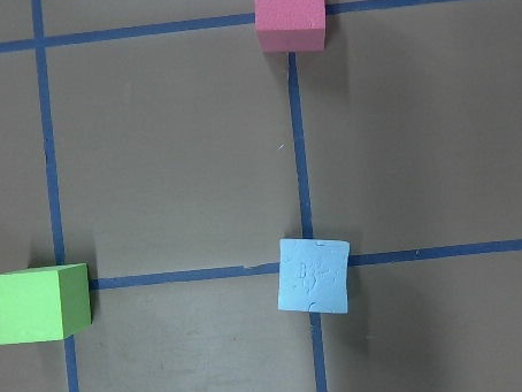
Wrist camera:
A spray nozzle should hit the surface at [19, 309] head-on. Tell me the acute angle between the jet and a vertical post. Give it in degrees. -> Around 2 deg
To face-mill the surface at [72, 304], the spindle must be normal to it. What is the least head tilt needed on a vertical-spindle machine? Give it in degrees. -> Around 89 deg
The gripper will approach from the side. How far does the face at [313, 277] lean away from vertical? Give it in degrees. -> Around 90 deg
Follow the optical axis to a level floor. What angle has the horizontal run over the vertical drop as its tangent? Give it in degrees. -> Around 5 deg
